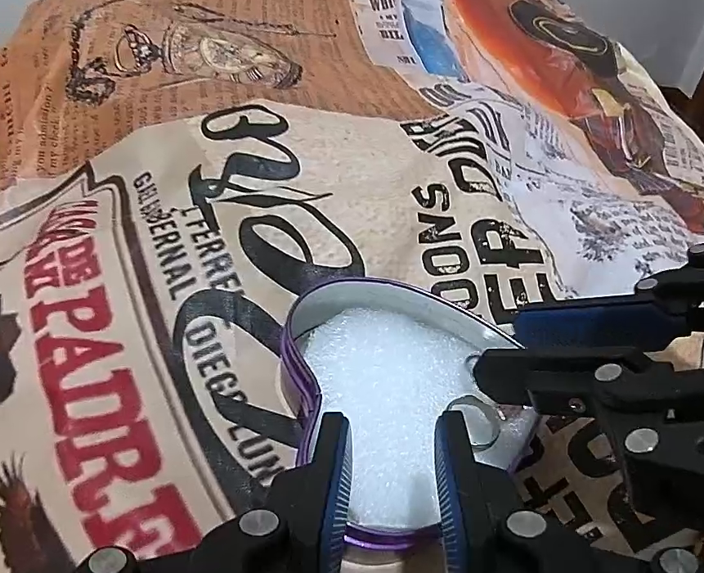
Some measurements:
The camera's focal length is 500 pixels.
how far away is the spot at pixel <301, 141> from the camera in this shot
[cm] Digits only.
30.0

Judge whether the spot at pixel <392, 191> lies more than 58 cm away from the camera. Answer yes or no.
no

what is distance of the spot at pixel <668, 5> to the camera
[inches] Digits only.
56.7

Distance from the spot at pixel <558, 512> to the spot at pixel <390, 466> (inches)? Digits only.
2.6

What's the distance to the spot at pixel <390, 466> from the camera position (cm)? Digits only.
15.8

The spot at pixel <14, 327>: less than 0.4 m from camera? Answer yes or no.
yes

